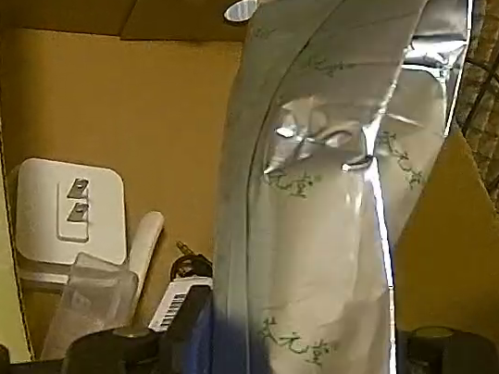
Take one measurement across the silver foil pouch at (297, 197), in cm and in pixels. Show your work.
Actual span ≈ 3.7 cm
Endpoints: (219, 186), (409, 214)
Span in the image = √((409 − 219)² + (214 − 186)²) = 192 px
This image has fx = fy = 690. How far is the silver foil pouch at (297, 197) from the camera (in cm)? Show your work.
Depth = focal length × actual span / span in the image = 690 × 3.7 / 192 = 13.3 cm
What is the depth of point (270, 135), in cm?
13.3
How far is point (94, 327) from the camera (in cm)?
26.8
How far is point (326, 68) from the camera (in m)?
0.136
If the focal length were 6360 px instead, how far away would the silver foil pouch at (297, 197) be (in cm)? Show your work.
Depth = focal length × actual span / span in the image = 6360 × 3.7 / 192 = 122.6 cm
